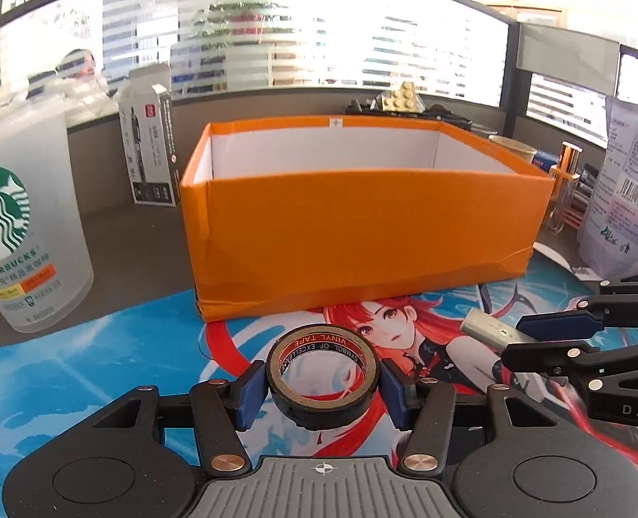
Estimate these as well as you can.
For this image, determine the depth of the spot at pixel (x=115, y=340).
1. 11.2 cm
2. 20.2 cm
2. 20.2 cm
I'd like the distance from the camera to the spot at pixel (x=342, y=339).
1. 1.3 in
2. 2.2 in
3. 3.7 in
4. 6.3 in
4. 6.3 in
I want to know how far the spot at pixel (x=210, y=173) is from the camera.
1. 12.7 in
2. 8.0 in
1. 12.7 in
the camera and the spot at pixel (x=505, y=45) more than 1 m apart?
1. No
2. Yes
1. No
